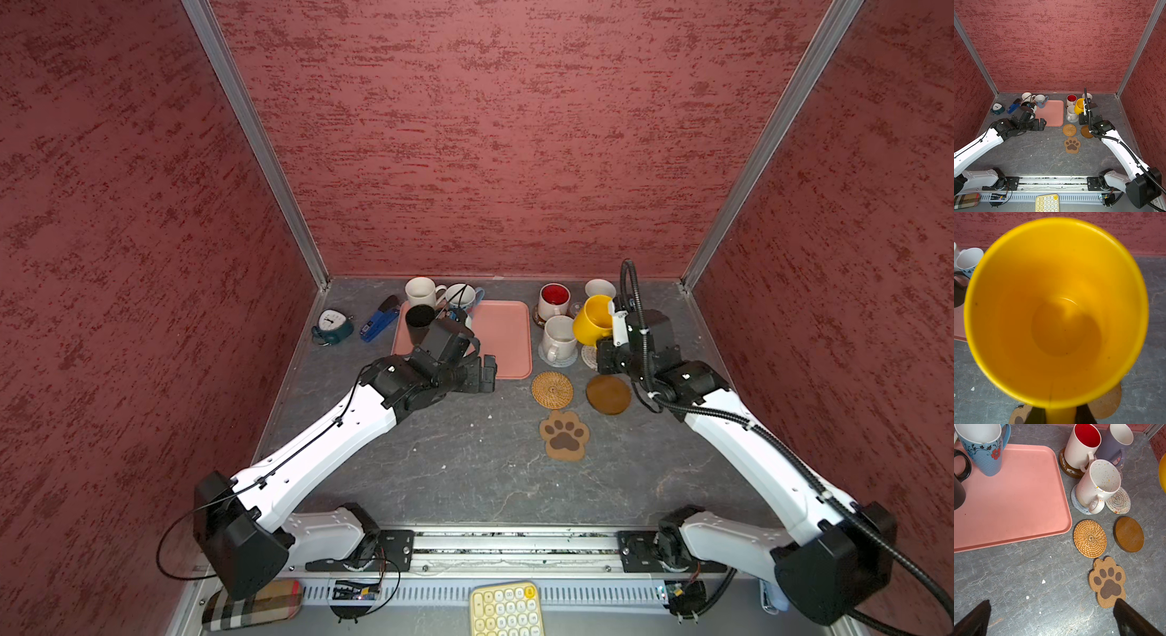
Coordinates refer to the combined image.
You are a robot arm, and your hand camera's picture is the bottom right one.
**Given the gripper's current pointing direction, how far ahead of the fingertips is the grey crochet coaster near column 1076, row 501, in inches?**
It's 12.7 inches.

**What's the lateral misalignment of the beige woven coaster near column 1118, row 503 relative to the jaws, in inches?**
I'd say 9.0 inches to the right.

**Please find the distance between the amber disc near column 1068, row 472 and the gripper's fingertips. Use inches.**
Around 15.3 inches, I'd say.

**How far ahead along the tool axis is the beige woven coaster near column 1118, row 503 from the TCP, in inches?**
That'd be 14.2 inches.

